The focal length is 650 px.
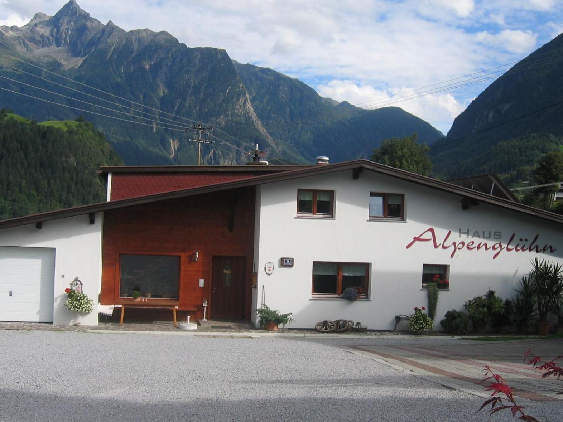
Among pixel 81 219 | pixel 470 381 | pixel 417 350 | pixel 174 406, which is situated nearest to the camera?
pixel 174 406

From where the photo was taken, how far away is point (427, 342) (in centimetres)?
1724

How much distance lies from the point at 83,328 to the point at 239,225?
17.7ft

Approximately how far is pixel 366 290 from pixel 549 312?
5.74 metres

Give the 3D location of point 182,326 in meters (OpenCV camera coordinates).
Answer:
(-2.77, 3.21, 18.03)

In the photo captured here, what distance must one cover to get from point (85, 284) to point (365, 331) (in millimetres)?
8125

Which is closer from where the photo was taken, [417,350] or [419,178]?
[417,350]

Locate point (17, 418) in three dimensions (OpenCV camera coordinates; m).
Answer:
(-2.97, 2.34, 7.33)

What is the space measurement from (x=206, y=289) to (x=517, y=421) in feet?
43.2

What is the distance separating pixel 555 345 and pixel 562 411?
30.9 ft

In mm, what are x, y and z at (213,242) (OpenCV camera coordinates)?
(-2063, 965, 19565)

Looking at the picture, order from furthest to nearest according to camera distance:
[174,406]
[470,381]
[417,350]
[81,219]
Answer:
1. [81,219]
2. [417,350]
3. [470,381]
4. [174,406]

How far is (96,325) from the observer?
58.5 feet

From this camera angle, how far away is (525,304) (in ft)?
64.1

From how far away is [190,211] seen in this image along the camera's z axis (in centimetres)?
1940

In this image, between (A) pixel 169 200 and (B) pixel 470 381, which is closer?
(B) pixel 470 381

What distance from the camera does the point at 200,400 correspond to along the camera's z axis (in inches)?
328

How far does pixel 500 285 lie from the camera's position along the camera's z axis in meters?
19.9

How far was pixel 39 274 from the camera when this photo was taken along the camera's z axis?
18.0 meters

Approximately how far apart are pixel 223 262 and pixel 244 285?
0.95 metres

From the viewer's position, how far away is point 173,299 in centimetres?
1931

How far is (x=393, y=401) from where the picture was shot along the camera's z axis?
8.36m
